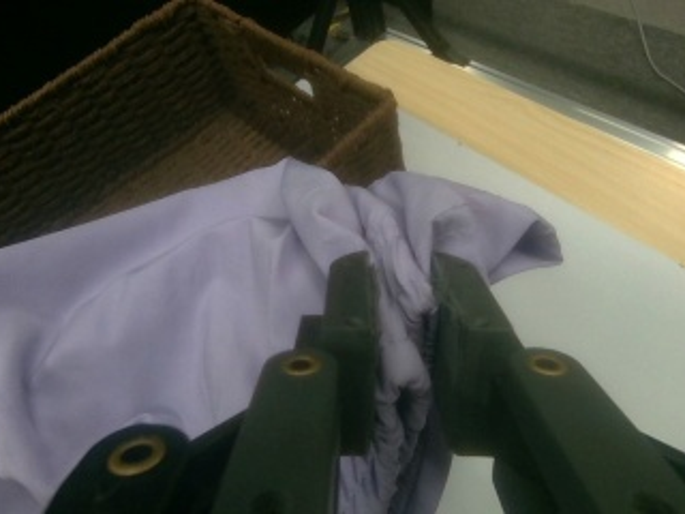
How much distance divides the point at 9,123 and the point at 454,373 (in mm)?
446

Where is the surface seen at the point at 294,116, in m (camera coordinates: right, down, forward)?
(-0.044, -0.131, 0.436)

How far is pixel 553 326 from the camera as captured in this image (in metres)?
0.32

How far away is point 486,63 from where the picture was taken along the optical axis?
4.698 feet

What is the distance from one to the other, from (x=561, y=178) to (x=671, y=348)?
0.17m

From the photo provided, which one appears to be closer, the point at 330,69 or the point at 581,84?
the point at 330,69

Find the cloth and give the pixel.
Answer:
[120, 322]

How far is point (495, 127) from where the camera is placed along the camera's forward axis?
0.45m

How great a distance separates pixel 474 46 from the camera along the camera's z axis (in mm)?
1480

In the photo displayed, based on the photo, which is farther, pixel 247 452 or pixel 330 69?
pixel 330 69

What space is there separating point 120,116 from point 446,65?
33.8cm

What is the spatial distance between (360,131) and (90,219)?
1.057ft

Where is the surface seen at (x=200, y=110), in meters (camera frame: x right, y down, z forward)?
(-0.149, -0.154, 0.493)

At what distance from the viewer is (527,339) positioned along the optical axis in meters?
0.32

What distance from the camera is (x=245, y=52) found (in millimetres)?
414

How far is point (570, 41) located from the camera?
1.39 metres

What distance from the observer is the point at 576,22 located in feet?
4.67

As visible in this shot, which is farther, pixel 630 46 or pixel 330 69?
pixel 630 46
